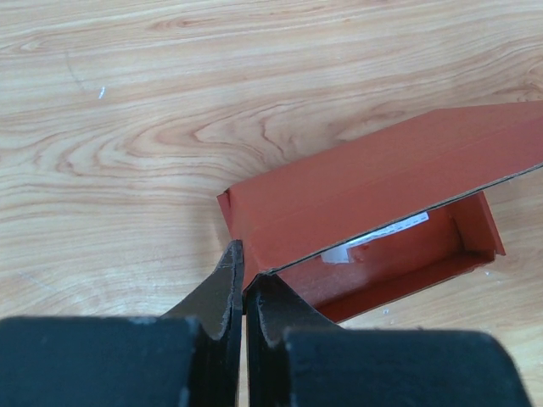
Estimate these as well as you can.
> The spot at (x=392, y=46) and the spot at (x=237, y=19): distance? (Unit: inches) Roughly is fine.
4in.
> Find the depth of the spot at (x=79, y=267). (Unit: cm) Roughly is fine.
19cm.
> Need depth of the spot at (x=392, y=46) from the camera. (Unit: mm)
234mm.
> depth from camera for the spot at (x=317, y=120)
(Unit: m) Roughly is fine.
0.22m.
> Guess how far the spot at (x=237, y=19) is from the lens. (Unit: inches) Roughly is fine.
9in.
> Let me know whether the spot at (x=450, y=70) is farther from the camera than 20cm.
Yes.
